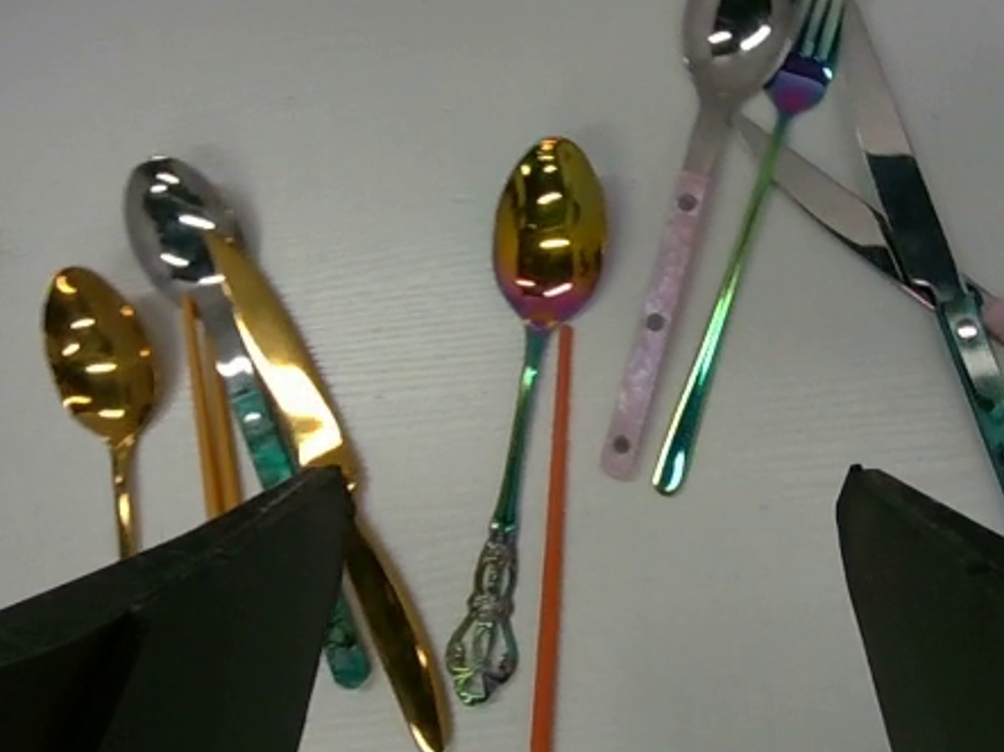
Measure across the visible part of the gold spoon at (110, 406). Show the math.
True size ≈ 3.3 cm
Edge pixels: (75, 420), (162, 387)
Size in pixels = √((162 - 75)² + (420 - 387)²) = 93 px
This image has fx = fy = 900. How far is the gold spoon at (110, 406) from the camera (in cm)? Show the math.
Depth = focal length · true size / size in pixels = 900 · 3.3 / 93 = 31.9 cm
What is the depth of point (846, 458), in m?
0.317
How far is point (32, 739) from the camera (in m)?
0.068
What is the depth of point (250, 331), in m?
0.340
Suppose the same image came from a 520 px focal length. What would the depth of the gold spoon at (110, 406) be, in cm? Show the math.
Depth = focal length · true size / size in pixels = 520 · 3.3 / 93 = 18.5 cm
